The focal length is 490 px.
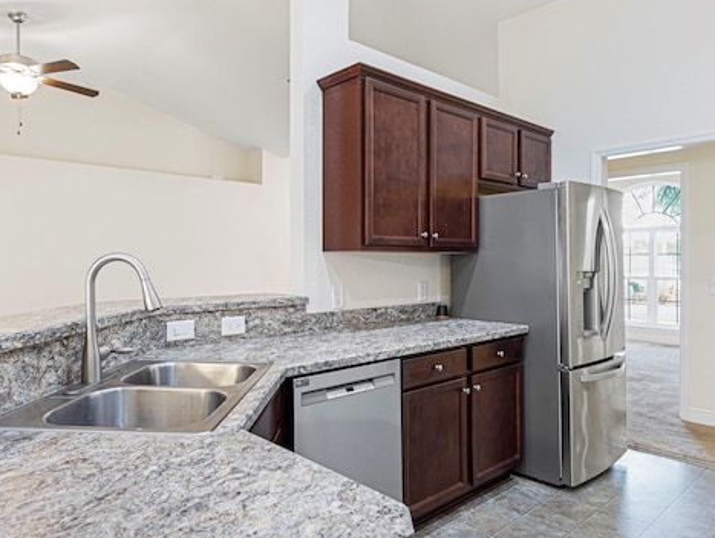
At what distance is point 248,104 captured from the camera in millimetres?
5551

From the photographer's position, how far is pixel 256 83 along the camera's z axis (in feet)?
16.4

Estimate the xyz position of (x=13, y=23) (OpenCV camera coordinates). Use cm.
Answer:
(-264, -188, 350)

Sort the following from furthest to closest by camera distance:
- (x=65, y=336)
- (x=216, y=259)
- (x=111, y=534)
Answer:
(x=216, y=259) > (x=65, y=336) > (x=111, y=534)

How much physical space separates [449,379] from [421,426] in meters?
0.28

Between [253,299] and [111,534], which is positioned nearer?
[111,534]

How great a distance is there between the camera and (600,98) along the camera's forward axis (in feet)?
12.3

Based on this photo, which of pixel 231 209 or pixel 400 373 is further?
pixel 231 209

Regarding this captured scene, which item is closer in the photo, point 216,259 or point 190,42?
point 190,42

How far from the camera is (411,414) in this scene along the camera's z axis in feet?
7.70

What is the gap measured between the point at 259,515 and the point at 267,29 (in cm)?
407

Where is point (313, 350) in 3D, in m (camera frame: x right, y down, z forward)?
(-0.21, 0.36, 2.20)

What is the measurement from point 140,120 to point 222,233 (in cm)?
184

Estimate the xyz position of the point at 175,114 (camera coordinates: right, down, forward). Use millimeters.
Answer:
(-2467, -2085, 6371)

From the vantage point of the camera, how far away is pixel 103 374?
1664mm

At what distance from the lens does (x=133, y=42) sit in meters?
4.39

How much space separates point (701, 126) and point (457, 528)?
2899 millimetres

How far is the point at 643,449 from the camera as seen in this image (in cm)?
355

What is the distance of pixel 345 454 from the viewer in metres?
2.06

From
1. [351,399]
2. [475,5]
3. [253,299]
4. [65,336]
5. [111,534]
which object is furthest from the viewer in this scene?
[475,5]

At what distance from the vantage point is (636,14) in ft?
11.7

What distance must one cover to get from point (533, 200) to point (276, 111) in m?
3.53

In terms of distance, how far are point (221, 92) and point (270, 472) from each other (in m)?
5.24
